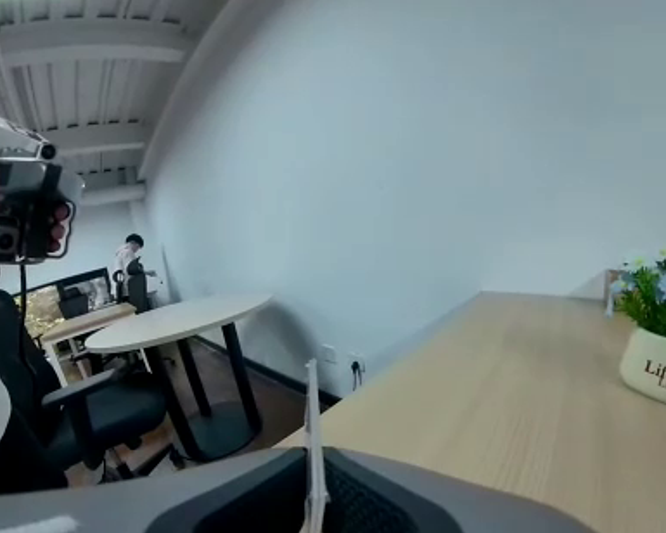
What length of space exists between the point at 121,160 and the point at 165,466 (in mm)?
5083

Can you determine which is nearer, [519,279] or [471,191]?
[519,279]

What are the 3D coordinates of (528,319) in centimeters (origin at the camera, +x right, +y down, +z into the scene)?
(44.0, 10.0, 50.9)

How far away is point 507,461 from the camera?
0.573 feet

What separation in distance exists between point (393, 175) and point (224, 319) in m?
0.834

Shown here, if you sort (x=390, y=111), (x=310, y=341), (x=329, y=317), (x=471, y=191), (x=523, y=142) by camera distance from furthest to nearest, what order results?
1. (x=310, y=341)
2. (x=329, y=317)
3. (x=390, y=111)
4. (x=471, y=191)
5. (x=523, y=142)

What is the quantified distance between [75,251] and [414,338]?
18.591ft

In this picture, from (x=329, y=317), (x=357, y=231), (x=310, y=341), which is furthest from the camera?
(x=310, y=341)

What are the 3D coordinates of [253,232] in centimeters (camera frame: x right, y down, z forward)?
(-51.3, -23.0, 167.5)

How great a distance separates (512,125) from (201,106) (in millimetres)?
2186

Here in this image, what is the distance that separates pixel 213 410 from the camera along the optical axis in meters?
1.532

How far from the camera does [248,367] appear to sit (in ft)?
7.022

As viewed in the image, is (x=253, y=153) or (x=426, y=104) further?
(x=253, y=153)

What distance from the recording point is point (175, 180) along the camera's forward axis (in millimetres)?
2601

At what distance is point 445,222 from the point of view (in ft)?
2.835

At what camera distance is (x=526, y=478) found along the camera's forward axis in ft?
0.493

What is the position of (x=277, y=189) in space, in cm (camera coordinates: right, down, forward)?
(-29.8, -42.9, 142.8)

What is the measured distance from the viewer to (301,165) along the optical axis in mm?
1273

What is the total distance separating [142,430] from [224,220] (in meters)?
1.590

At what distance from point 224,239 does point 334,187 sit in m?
1.205

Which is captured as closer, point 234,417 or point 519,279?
point 519,279

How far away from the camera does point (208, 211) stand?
2.107m

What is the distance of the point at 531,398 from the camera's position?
254 millimetres
